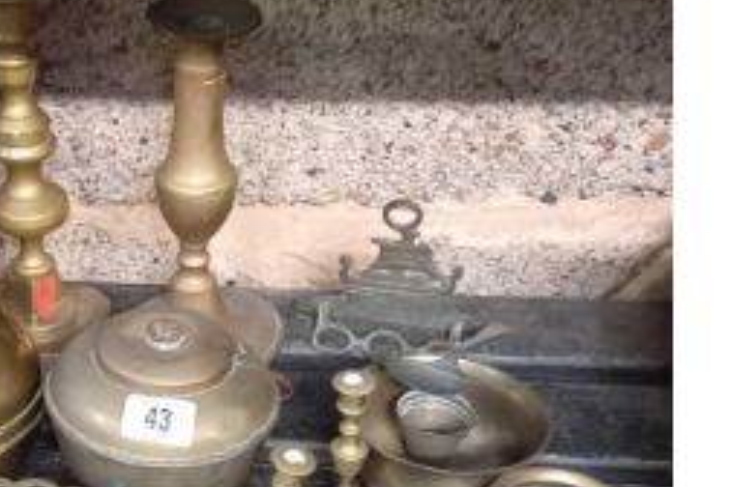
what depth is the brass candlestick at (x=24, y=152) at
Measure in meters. 1.031 m
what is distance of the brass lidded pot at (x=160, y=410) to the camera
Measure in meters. 0.914 m
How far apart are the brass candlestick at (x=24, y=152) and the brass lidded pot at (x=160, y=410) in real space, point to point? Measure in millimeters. 205 mm
